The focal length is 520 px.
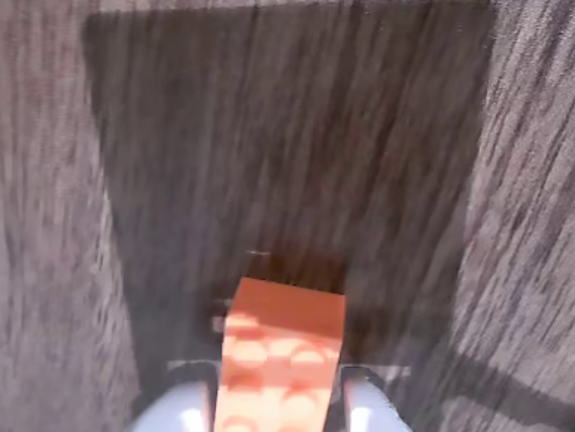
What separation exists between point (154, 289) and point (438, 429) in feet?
0.184

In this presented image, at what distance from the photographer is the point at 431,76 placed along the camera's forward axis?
68 millimetres

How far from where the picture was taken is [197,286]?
8.8 centimetres

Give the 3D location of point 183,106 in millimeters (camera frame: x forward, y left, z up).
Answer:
(75, 15, 16)

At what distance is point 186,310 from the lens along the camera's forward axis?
0.297 ft

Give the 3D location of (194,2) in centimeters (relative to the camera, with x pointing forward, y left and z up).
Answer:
(6.8, 1.2, 2.8)

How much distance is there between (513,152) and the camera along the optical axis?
0.070 metres

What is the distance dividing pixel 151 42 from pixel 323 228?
0.037 m

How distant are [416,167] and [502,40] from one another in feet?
0.063

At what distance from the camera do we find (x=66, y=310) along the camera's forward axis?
3.73 inches

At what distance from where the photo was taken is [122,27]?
71mm

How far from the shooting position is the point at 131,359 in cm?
9.8

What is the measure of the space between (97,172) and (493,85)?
0.194ft

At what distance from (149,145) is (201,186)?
0.40 inches

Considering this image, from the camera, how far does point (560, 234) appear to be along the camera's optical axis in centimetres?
7.4

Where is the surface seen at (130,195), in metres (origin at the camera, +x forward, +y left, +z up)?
(0.082, 0.025, 0.003)

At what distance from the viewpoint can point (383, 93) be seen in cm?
7.0
